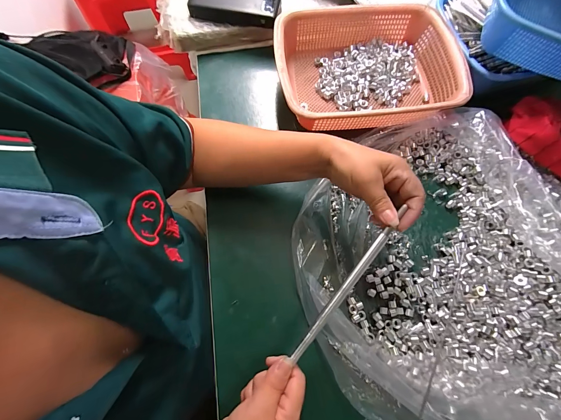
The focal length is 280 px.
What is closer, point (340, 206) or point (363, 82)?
point (340, 206)

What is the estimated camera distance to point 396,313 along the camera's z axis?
376 mm

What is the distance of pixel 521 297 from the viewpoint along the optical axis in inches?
14.24

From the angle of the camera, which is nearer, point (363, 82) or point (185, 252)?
point (185, 252)

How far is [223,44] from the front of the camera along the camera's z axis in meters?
0.502

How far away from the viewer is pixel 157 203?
245mm

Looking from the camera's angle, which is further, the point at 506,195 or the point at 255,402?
the point at 506,195

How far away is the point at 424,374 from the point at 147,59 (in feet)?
3.345

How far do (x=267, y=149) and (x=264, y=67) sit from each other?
250 millimetres

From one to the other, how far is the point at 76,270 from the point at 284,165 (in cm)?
23.7

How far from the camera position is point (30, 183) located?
14.8 cm

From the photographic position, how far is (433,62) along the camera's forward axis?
472 mm

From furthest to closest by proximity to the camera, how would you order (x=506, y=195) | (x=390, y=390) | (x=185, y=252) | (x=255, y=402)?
(x=506, y=195)
(x=390, y=390)
(x=255, y=402)
(x=185, y=252)

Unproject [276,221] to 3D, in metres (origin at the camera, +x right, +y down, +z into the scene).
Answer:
(-0.006, 0.017, 0.420)

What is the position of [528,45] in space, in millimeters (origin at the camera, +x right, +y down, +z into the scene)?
(351, -233, 372)

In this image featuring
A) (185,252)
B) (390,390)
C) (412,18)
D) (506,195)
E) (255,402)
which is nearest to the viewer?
(185,252)

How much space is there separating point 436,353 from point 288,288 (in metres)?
0.206

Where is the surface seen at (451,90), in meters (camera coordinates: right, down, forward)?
(0.274, -0.192, 0.427)

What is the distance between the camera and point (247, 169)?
358mm

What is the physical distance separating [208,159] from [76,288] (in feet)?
0.723

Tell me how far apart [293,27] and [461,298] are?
1.614ft

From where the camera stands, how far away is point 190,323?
26.3 cm

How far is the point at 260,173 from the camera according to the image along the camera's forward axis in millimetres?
363
